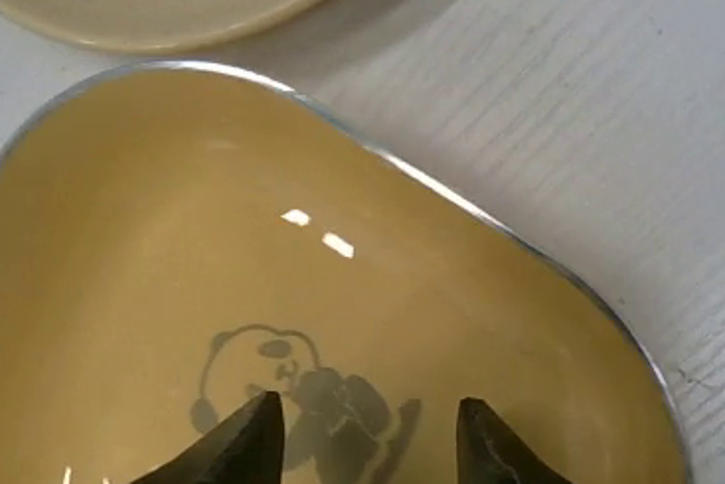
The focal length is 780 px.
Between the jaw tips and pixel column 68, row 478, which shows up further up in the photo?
the jaw tips
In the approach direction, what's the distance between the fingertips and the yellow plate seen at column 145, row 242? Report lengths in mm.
37 mm
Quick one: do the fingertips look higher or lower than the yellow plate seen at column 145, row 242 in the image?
lower
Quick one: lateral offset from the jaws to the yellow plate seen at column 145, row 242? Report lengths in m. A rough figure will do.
left 0.05 m
